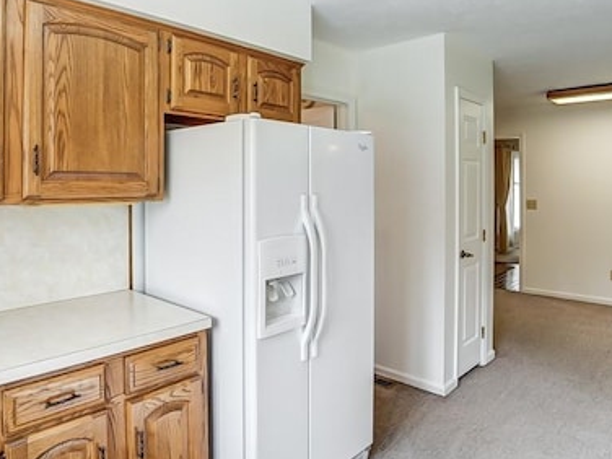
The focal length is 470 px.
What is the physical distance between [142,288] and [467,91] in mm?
2563

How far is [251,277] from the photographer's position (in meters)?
1.77

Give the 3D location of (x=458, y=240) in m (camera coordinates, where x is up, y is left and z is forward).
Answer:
(-0.06, -1.01, 3.28)

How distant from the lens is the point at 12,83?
1.45m

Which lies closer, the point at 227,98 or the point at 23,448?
the point at 23,448

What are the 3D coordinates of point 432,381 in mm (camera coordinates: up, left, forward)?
(-992, -820, 3321)

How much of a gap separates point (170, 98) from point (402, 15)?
1.52 metres

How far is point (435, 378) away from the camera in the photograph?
3306 millimetres

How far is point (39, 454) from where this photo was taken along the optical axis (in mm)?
1436

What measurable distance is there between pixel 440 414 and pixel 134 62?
264cm

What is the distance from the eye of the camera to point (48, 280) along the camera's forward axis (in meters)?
1.93

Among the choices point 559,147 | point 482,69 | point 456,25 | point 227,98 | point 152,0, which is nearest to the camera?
point 152,0

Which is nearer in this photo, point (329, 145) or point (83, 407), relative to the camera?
point (83, 407)

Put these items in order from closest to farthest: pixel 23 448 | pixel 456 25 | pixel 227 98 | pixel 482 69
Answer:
pixel 23 448 → pixel 227 98 → pixel 456 25 → pixel 482 69

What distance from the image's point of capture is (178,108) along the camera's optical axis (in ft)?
6.34

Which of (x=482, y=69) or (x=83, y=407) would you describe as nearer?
(x=83, y=407)

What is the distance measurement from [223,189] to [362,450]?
58.0 inches

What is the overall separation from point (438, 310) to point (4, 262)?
254 cm

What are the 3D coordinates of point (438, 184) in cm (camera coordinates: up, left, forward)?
(31, -86, 315)

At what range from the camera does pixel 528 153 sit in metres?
6.02

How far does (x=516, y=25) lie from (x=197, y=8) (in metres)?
2.04

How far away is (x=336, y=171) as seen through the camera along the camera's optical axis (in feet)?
6.85

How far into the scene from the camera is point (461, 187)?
10.9ft
